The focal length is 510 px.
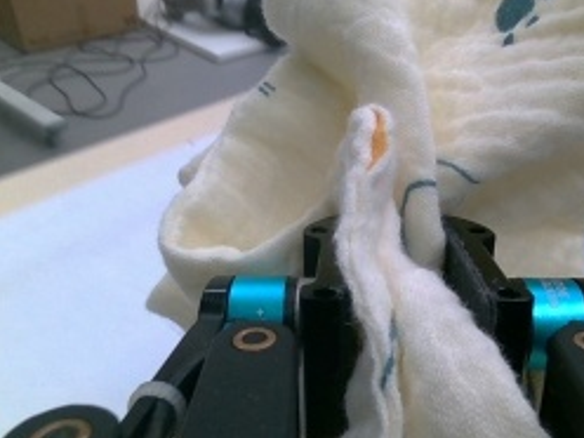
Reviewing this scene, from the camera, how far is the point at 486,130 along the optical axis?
0.453 ft

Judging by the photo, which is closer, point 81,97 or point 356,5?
point 356,5

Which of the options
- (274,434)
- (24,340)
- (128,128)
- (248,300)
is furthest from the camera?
(128,128)

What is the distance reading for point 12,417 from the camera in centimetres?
25.3

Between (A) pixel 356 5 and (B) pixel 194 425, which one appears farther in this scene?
(A) pixel 356 5

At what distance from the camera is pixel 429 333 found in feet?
0.25

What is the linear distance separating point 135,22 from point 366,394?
2628 millimetres

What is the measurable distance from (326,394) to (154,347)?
0.740 feet

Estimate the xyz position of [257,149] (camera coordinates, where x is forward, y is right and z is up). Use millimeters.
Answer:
(162, -10, 21)

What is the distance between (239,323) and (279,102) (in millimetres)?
101

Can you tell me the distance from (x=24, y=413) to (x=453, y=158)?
0.771ft

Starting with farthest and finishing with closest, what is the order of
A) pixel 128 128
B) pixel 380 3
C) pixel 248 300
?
pixel 128 128, pixel 380 3, pixel 248 300

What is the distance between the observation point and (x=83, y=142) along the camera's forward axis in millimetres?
1695

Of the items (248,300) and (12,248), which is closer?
(248,300)

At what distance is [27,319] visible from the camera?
0.30 metres

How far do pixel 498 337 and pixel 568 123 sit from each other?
75 millimetres

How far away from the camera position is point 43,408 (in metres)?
0.26

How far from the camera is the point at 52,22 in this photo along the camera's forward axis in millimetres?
2180

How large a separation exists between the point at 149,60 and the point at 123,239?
6.661 ft

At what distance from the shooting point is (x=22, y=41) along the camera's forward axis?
2134 mm

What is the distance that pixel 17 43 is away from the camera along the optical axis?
215.8cm

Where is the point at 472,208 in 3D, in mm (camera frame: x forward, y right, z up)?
(143, 52, 3)

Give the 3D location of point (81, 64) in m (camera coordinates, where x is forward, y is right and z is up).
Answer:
(2.126, -0.823, 0.607)
